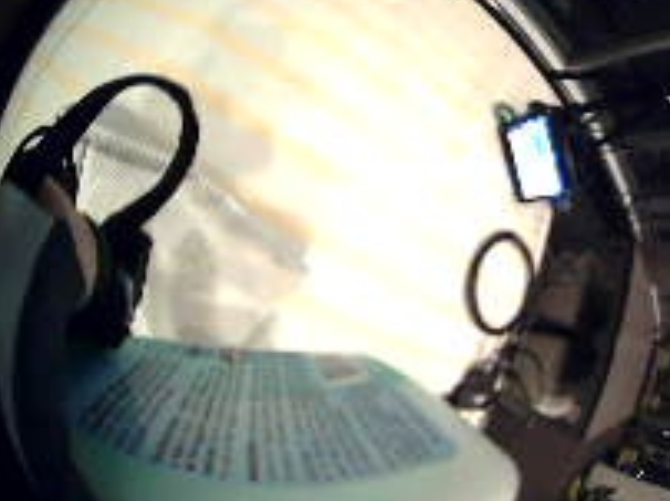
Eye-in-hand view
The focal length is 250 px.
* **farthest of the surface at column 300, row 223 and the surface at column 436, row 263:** the surface at column 436, row 263
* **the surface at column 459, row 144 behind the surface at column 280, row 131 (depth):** 5.4 cm
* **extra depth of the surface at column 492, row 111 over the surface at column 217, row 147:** 8.4 cm
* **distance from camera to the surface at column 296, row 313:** 24.7 cm
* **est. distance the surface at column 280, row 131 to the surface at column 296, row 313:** 18.2 cm
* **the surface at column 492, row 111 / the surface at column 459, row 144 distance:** 10.8 cm
